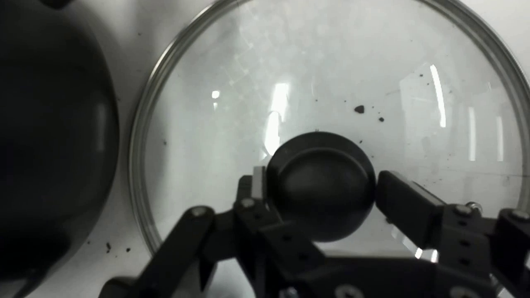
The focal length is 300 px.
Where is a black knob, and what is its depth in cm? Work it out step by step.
Location: (322, 191)
Endpoints: (277, 150), (366, 216)
Span in pixels = √((366 - 277)² + (216 - 150)²) = 111 px
Real span ≈ 5.7 cm
Depth = focal length × real span / span in pixels = 300 × 5.7 / 111 = 15.4 cm
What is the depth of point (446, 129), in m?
0.185
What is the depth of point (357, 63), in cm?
18.7
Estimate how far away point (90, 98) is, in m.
0.168
